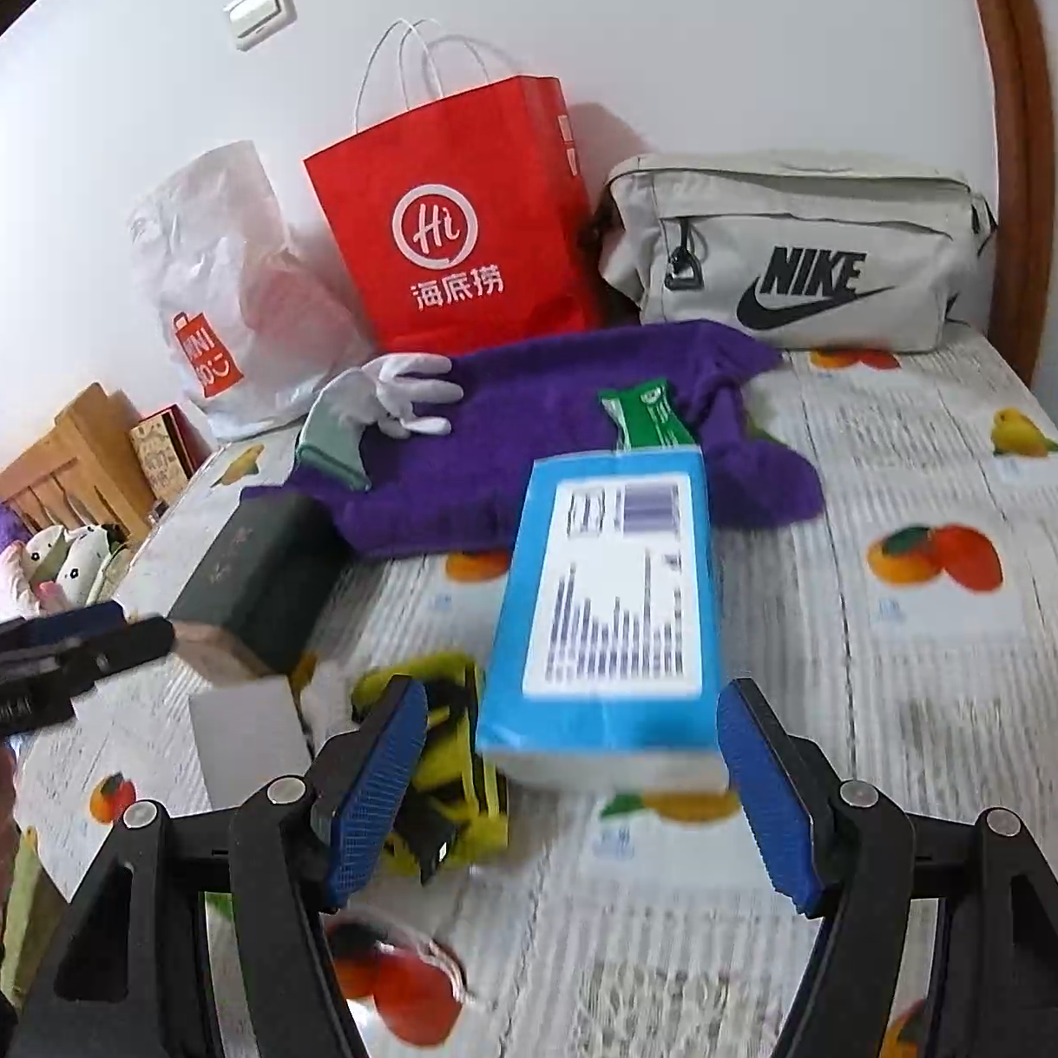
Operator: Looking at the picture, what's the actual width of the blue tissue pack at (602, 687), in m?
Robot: Roughly 0.087m
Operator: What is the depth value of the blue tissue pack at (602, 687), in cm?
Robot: Roughly 18.3cm
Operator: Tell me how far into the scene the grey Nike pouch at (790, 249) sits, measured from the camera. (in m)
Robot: Roughly 0.360m
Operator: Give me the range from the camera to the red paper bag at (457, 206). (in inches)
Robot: Roughly 15.5in
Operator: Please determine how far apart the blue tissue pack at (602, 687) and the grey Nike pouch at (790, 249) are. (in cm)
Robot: Roughly 37.8cm
